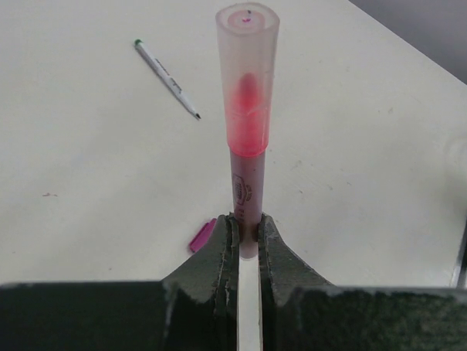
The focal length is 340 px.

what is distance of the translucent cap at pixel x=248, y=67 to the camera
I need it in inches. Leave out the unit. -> 3
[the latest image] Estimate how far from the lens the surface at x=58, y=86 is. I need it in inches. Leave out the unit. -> 15
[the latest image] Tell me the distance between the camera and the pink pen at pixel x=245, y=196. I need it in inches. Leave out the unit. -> 5
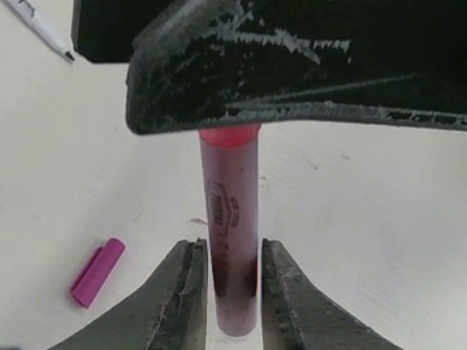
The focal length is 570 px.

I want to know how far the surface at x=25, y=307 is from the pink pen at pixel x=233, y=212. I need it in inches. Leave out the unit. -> 9
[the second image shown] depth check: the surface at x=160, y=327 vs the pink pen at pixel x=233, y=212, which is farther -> pink pen at pixel x=233, y=212
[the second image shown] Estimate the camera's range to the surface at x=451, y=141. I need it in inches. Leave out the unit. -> 18
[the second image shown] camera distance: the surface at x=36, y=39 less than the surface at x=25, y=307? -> no
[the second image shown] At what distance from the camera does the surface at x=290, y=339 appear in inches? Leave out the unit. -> 3
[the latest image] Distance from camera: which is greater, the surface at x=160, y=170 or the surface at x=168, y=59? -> surface at x=160, y=170
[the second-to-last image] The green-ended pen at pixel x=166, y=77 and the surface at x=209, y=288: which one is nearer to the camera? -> surface at x=209, y=288
